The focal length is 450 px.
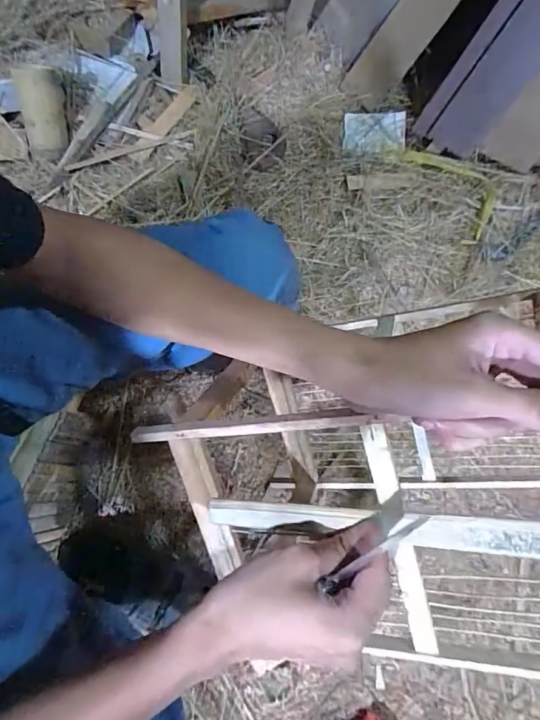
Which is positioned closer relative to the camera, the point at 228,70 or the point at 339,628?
the point at 339,628

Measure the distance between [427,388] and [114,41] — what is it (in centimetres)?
109.4

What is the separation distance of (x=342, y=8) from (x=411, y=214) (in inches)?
20.54

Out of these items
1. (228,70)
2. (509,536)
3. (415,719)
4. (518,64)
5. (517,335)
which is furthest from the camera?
(228,70)

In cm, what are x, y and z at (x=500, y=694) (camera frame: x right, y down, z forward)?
(35.7, 52.6, 79.9)

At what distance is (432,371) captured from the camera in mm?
257

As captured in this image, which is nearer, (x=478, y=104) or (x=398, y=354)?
(x=398, y=354)

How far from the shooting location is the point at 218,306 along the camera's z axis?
11.80 inches

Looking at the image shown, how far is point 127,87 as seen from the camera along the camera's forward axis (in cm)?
93.9

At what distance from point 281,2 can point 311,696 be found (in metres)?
1.424

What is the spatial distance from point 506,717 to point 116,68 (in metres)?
1.407

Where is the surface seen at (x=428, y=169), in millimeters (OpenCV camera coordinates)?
(332, -413, 998)

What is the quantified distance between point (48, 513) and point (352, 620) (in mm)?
525

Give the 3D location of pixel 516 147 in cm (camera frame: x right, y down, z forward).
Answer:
(51.2, -45.3, 99.8)

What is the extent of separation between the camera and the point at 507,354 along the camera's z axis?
266 mm

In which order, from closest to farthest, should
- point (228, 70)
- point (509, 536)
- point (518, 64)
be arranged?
point (509, 536) → point (518, 64) → point (228, 70)

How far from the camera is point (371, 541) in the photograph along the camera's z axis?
0.313 metres

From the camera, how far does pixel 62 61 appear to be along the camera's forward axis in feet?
3.014

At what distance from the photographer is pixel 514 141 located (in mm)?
996

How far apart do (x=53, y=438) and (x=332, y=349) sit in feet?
1.456

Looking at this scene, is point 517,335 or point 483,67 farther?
point 483,67

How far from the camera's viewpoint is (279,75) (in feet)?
3.371

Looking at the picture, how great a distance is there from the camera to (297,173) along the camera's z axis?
0.975 metres
